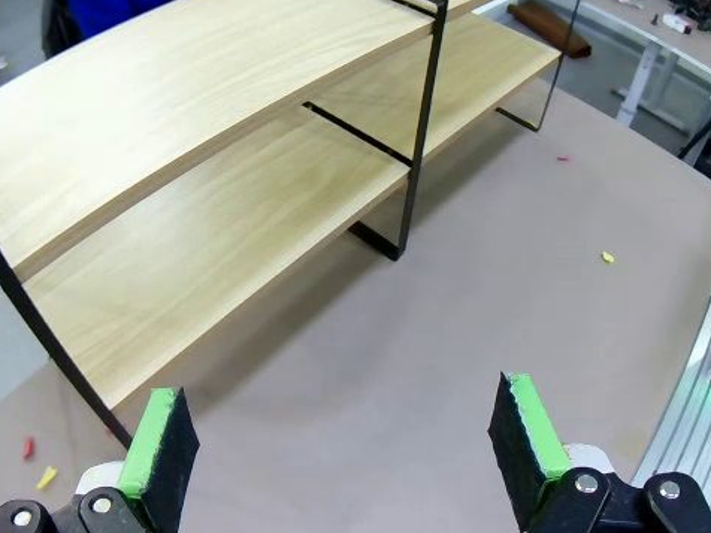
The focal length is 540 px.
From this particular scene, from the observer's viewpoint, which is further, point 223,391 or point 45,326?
point 223,391

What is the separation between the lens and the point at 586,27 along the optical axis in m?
2.869

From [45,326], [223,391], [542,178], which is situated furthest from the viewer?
[542,178]

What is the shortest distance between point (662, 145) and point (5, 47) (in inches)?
142.22

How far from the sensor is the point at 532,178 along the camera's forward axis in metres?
0.834

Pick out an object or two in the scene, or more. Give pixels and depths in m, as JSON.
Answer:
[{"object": "shelves", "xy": [238, 117], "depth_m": 0.341}]

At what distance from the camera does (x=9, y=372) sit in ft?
4.503

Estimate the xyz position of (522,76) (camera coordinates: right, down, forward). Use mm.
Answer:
(242, -273, 728)

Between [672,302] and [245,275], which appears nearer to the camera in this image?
[245,275]

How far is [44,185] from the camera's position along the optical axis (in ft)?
0.960

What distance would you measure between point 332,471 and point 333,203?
0.275 m

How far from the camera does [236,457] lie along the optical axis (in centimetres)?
53.4

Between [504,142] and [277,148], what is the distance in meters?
0.452

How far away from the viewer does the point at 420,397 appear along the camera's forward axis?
592 mm

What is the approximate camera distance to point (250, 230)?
1.705 ft

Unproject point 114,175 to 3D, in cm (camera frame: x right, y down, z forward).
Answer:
(-14.5, -5.4, 30.1)

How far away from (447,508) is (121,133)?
0.459m

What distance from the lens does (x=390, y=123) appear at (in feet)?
2.092
